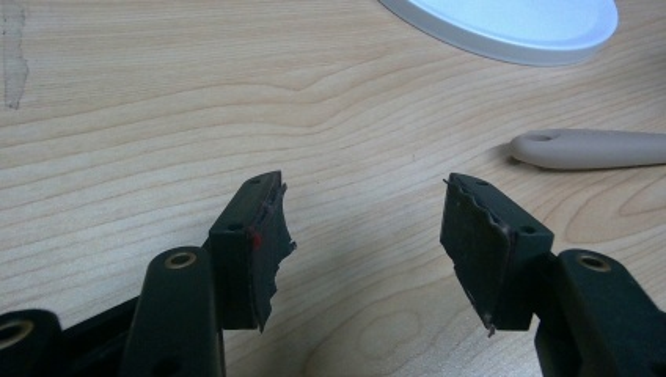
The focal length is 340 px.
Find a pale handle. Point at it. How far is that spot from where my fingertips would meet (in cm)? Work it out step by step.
Where the fingertips would meet: pixel (362, 211), depth ≈ 11.4 cm
Pale handle: pixel (567, 150), depth ≈ 16.1 cm
Forward = object depth − fingertip depth = 16.1 − 11.4 = 4.7 cm
Right of the fingertips ≈ 10.2 cm
Down from the fingertips ≈ -2.6 cm
Total distance = √(forward² + right² + down²) = √(4.7² + 10.2² + (-2.6)²) = 11.5 cm
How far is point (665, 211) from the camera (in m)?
0.171
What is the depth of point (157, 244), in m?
0.124
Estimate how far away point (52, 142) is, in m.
0.138
